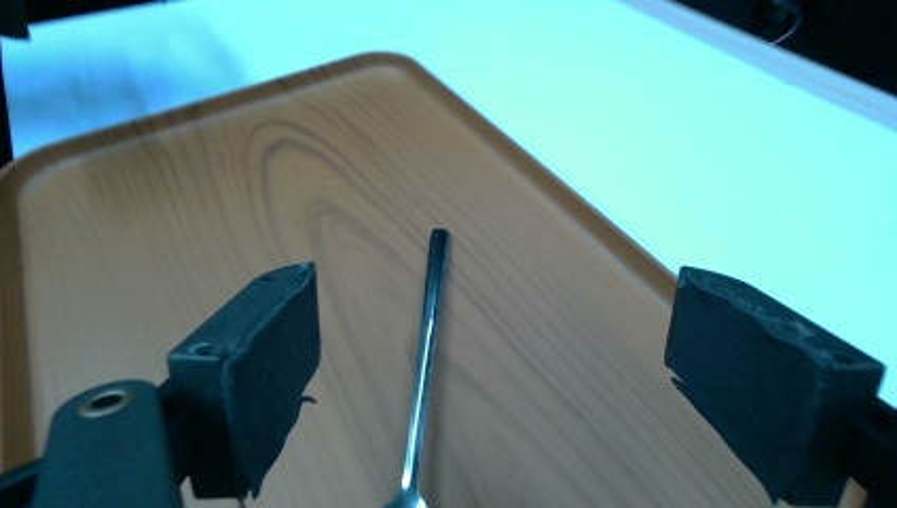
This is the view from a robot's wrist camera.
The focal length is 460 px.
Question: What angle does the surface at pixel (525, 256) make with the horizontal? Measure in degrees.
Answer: 1

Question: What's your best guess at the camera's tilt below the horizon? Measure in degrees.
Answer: 50

